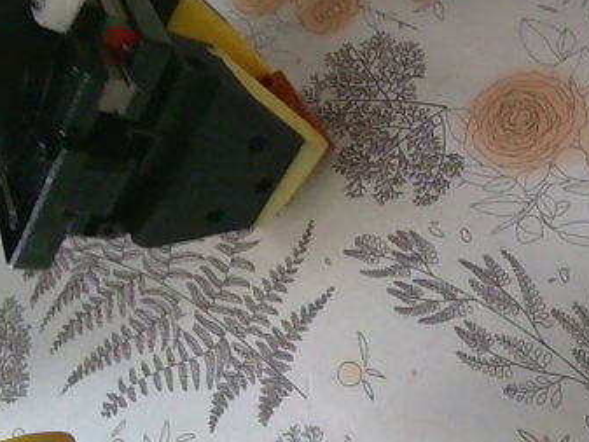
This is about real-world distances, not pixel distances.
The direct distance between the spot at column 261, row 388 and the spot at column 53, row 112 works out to 11.1 centimeters.
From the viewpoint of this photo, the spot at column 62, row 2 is 16.5 centimeters away.
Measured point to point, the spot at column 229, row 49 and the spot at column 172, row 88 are 6.4 centimeters apart.
